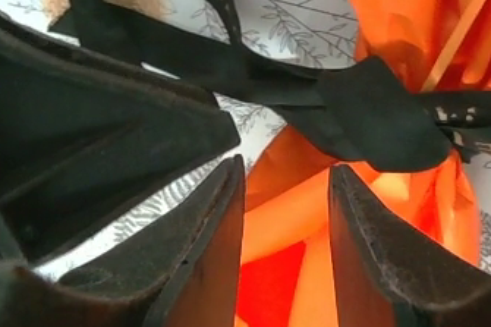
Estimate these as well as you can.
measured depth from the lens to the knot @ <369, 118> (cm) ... 18.7
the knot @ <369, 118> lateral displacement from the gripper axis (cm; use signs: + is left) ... -2.7
